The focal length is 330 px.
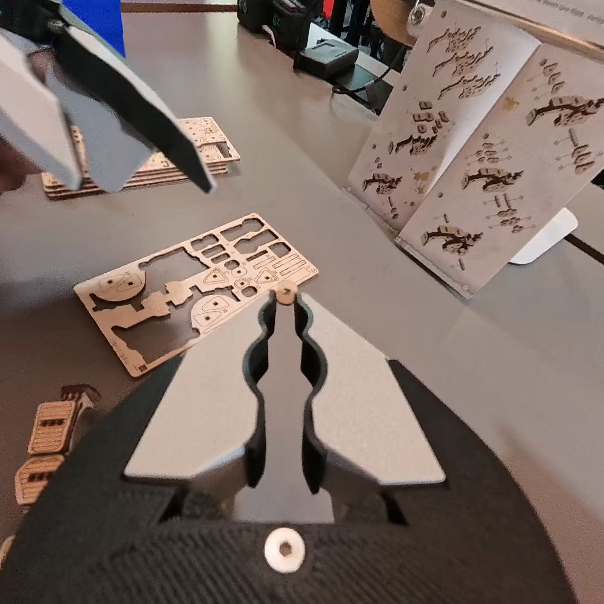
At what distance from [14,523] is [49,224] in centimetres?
21.8

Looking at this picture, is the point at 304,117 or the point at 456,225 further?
the point at 304,117

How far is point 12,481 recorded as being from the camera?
15.3 centimetres

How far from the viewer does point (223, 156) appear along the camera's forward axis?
367mm

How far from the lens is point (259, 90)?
0.494 m

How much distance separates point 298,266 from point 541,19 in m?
0.246

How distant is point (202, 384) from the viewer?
83mm

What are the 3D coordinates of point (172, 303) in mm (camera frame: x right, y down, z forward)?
(-97, 1, 240)

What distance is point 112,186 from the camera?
7.44 inches

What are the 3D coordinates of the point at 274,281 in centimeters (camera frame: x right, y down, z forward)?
(-2.4, -1.6, 27.0)

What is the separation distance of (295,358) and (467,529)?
0.582 feet

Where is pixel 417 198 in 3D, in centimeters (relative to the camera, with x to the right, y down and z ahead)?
(10.5, -9.4, 31.5)

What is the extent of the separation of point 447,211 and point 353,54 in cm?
48.0

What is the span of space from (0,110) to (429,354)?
0.861 feet

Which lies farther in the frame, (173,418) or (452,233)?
(452,233)

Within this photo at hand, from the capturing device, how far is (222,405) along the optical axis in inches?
3.01

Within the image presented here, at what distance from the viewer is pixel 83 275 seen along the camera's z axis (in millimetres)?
240

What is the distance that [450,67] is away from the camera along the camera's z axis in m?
0.280

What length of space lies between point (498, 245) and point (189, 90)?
1.422 feet

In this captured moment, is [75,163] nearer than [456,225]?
Yes

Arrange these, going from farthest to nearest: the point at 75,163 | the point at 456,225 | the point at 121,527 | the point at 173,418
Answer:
the point at 456,225
the point at 75,163
the point at 173,418
the point at 121,527

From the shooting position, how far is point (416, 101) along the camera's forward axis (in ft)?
0.993

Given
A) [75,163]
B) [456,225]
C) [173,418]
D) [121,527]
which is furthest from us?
[456,225]
